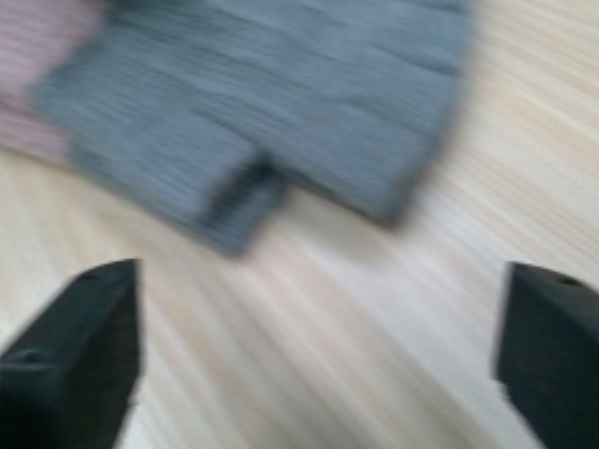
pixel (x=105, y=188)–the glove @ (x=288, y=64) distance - 7 centimetres
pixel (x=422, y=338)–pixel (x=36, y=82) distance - 13 centimetres
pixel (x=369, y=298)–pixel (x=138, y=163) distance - 7 centimetres
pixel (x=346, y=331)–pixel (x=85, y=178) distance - 9 centimetres
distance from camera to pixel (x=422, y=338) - 13 centimetres
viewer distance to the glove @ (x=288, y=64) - 17 centimetres
